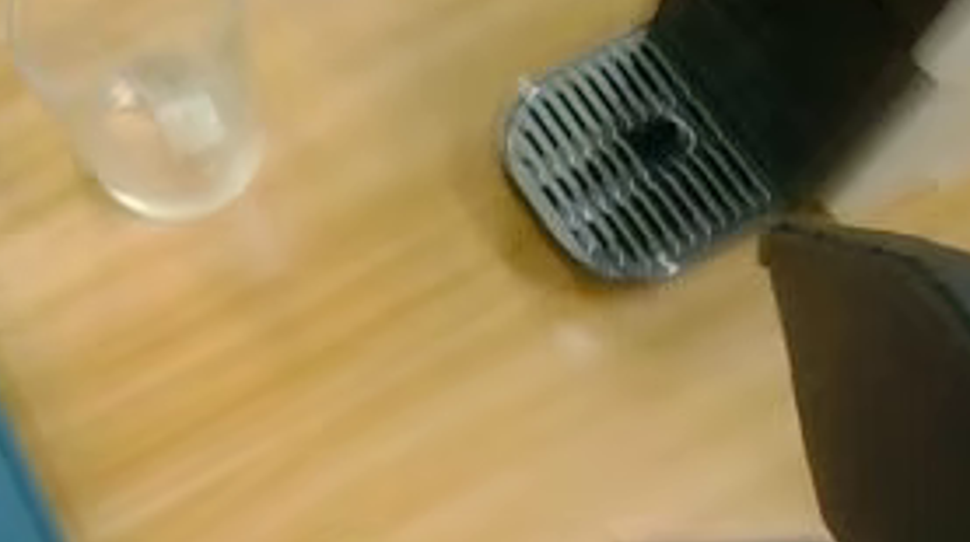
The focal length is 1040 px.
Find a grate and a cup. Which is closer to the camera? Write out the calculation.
Grate: pixel (628, 169), depth ≈ 35.5 cm
Cup: pixel (124, 8), depth ≈ 39.3 cm
Compare the depths: 35.5 < 39.3
Closer to the camera: grate
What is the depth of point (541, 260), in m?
0.372
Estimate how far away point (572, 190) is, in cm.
35.2
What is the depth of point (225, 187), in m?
0.375
